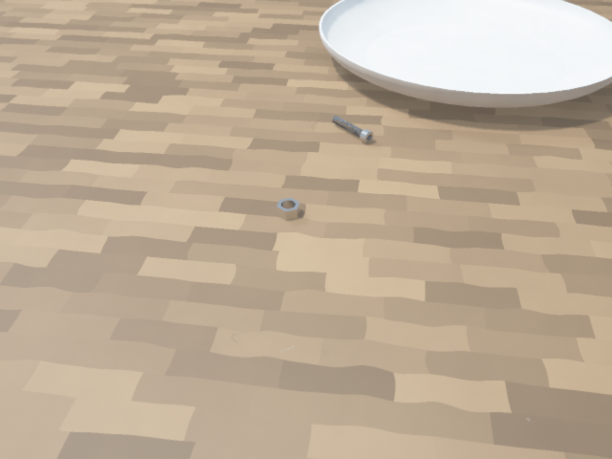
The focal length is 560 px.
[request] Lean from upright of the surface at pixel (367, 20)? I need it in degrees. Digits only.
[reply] 66
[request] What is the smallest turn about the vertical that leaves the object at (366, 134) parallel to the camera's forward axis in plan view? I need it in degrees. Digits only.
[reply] 40
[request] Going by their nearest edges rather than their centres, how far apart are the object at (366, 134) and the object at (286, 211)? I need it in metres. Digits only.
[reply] 0.09
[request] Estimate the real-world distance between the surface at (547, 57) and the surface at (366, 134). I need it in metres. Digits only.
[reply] 0.24
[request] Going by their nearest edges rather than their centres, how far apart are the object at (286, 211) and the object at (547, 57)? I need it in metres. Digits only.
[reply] 0.15
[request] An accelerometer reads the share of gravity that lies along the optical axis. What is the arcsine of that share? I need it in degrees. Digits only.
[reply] 39
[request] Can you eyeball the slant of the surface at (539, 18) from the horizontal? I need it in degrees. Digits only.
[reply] 29
